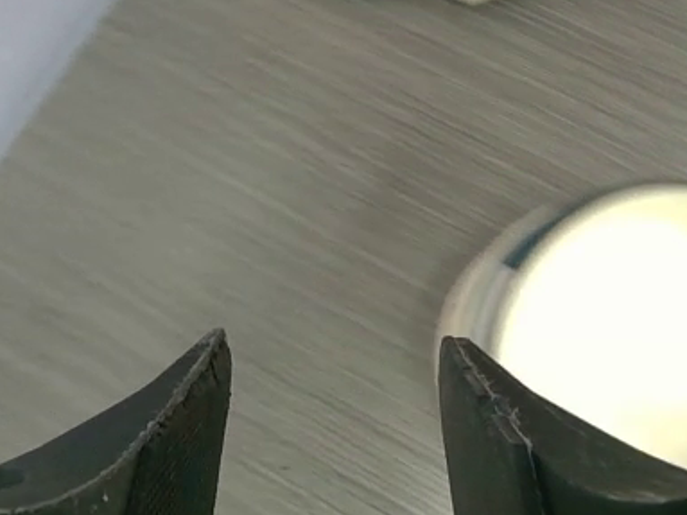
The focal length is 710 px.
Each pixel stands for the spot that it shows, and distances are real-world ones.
From pixel 558,241 to pixel 497,383 it is 10.4 centimeters.
Of the two, pixel 558,241 and pixel 65,124, the one nearest the camera is pixel 558,241.
Measured from the camera, pixel 413,110 is 36.8 centimeters away.
The distance between the lens and pixel 327,332 is 34.3 centimeters.
